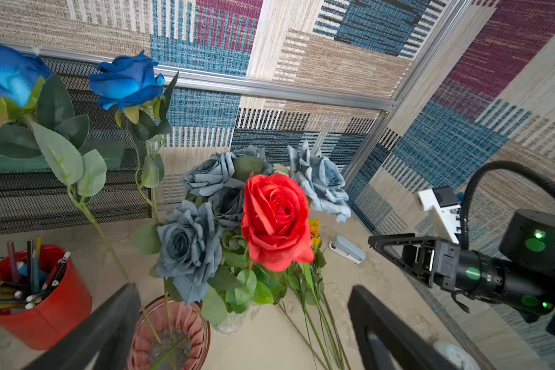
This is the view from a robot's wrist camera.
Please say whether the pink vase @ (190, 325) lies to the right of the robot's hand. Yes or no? No
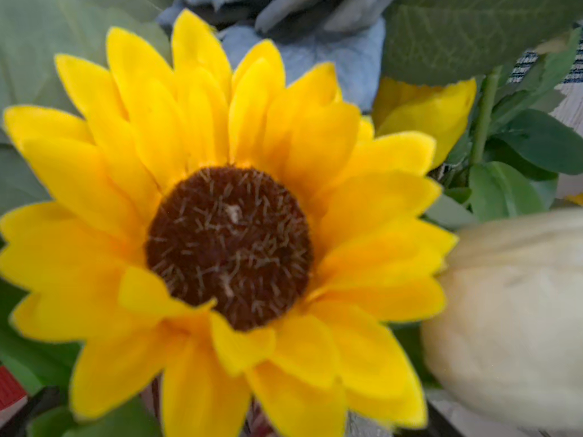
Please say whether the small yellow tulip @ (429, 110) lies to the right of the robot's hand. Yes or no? Yes
